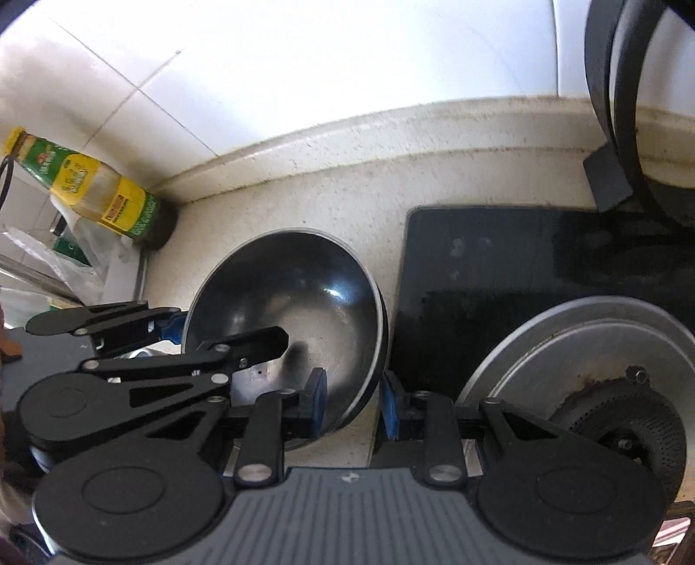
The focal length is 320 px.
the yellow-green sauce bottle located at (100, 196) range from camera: 11.0 in
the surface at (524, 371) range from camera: 5.7 in
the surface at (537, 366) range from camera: 5.6 in
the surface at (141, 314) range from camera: 6.4 in
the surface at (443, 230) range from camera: 8.2 in
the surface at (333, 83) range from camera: 7.8 in
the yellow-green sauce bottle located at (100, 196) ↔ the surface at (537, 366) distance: 16.9 in
